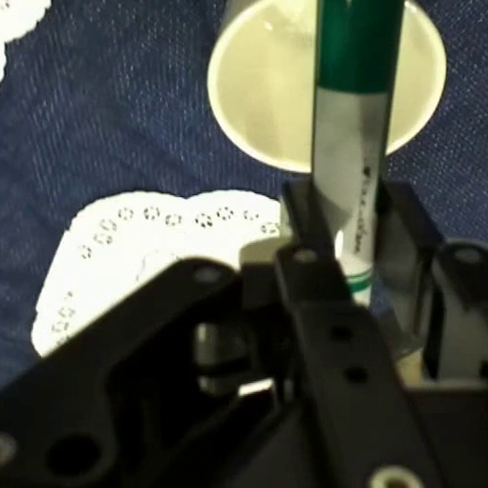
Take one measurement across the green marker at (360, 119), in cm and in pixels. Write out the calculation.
True size ≈ 1.7 cm
Endpoints: (313, 117), (388, 121)
Size in pixels = sqrt((388 - 313)^2 + (121 - 117)^2) = 75 px
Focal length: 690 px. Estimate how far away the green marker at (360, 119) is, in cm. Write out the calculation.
Depth = focal length * true size / size in pixels = 690 * 1.7 / 75 = 15.6 cm
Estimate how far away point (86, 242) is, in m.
0.482
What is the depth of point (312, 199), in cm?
15.6
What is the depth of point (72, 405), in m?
0.090
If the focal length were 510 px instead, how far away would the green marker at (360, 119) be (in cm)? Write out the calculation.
Depth = focal length * true size / size in pixels = 510 * 1.7 / 75 = 11.6 cm
